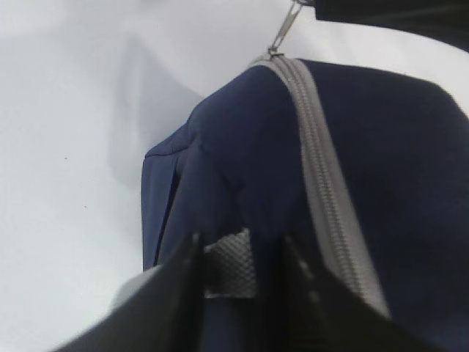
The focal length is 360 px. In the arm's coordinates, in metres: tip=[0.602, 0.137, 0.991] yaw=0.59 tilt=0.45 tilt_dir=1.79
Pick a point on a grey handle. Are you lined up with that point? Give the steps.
Grey handle: pixel (231, 272)
Where the gripper would land: (243, 270)
Gap right in the image ≈ -0.007 m
Gap up in the image ≈ 0.005 m
Image right, in the arm's axes = (cos(yaw), sin(yaw)) = (cos(0.59), sin(0.59)) = (0.831, 0.556)
Image up, in the arm's axes = (-sin(yaw), cos(yaw)) = (-0.556, 0.831)
Move = gap right · image right + gap up · image up = -0.007 · (0.831, 0.556) + 0.005 · (-0.556, 0.831) = (-0.009, 0.000) m
New position = tip + move = (0.602, 0.137) + (-0.009, 0.000) = (0.593, 0.137) m
Length of the move = √((-0.009)² + 0.000²) = 0.009 m
Lined up (within 0.02 m)? 0.009 < 0.02, so yes
